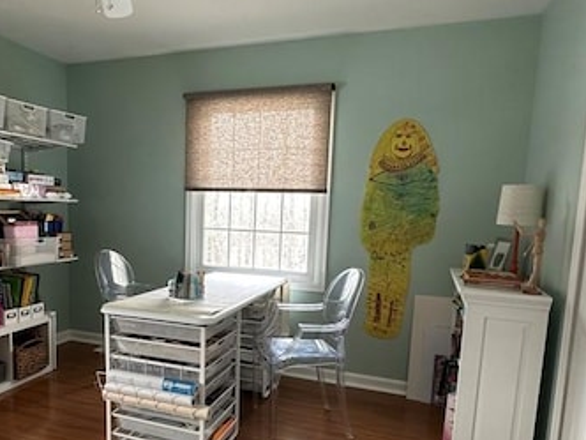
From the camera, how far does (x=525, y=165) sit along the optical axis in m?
3.13

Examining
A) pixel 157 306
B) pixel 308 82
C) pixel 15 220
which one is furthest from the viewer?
pixel 308 82

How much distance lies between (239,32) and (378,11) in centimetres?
95

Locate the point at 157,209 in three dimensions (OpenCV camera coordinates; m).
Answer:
(-1.18, -0.07, 3.67)

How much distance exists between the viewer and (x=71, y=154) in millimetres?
3853

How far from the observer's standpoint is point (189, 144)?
3568mm

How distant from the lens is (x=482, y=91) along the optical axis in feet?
10.4

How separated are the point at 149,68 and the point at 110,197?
1.13 metres

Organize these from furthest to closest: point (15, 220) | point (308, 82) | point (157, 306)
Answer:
point (308, 82)
point (15, 220)
point (157, 306)

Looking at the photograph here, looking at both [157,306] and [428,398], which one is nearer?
[157,306]

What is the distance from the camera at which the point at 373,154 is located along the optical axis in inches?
130

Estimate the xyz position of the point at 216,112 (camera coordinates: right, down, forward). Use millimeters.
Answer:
(-633, -820, 3515)

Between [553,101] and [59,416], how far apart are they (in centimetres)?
335

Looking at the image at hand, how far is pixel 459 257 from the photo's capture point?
10.4 feet

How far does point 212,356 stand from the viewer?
206cm

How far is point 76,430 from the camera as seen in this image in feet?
7.55

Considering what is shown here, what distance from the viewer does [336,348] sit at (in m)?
2.58

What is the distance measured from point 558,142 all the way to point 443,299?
1.19m

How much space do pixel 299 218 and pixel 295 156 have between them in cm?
47

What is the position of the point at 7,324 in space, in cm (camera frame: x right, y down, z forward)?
(-195, 71, 272)

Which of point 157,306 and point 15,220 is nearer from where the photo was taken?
point 157,306

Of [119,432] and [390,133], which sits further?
[390,133]

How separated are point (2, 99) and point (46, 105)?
37.9 inches
